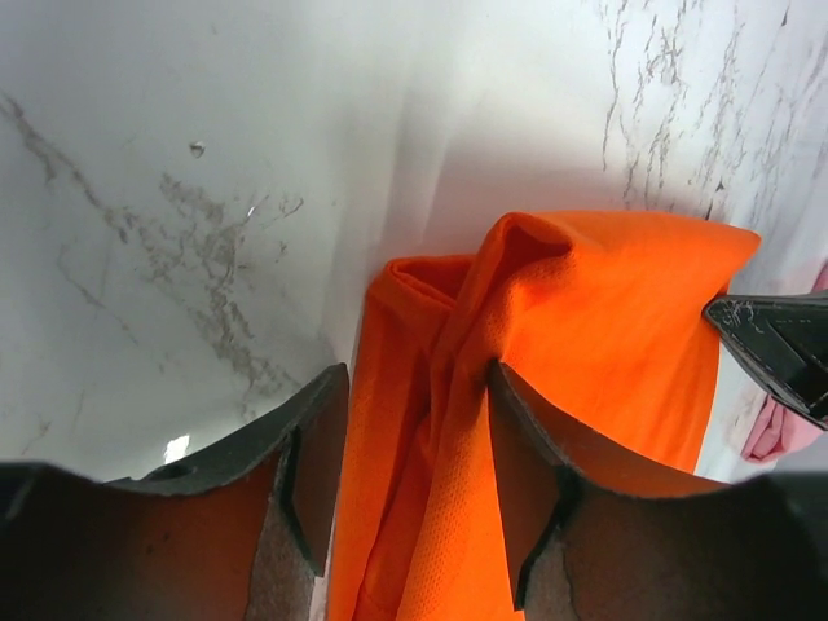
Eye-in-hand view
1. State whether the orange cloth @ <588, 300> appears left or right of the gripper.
right
